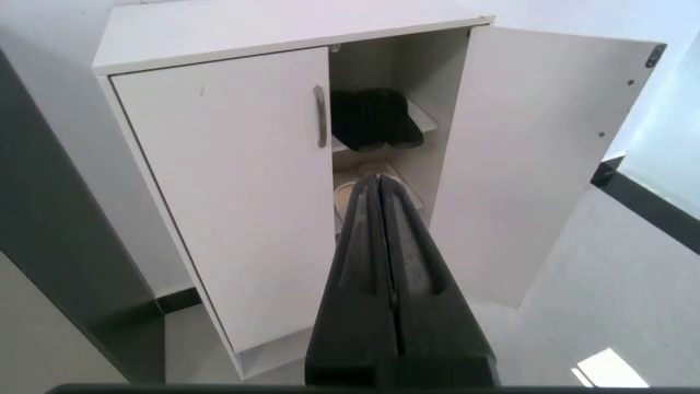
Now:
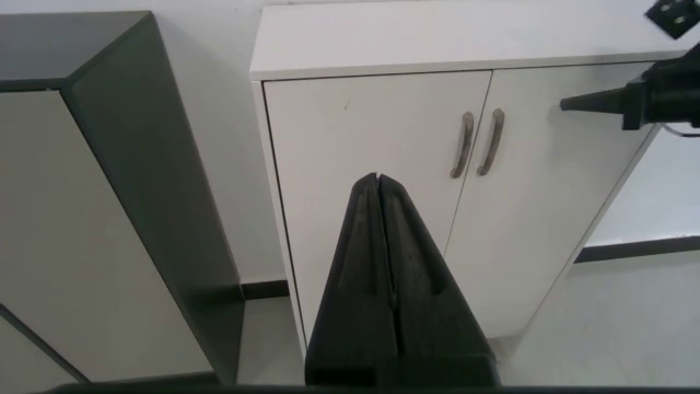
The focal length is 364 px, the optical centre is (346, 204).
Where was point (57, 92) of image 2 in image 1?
out of view
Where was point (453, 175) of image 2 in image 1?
[320, 145]
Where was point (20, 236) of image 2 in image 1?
out of view
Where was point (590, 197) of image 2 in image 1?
[444, 149]
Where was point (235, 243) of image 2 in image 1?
[140, 258]
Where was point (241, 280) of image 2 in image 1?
[155, 294]
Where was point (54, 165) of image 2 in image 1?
out of view
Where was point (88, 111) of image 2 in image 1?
out of view
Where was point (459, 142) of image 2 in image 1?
[318, 114]
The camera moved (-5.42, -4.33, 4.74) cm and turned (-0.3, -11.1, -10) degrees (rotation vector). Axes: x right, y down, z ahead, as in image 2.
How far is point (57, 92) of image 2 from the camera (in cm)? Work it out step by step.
Same point in image 1: out of view, so can't triangulate
Estimated depth ≈ 31.8 cm
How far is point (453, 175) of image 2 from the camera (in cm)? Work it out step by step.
Same point in image 1: (320, 145)
Lens distortion: small
Corrected for the turn = (320, 145) rotated by (0.3, 11.1, 10) degrees = (401, 145)
Shift in x = 401 - 453 = -52 px
Pixels from centre = 401 - 346 = 55 px
Depth = (focal length × move right - pixels from centre × move ahead) / shift = (364 × (-5.42) - 55 × 4.74) / (-52) = (-1972.88 - 260.7) / (-52) = -2233.58 / (-52) = 43.0 cm
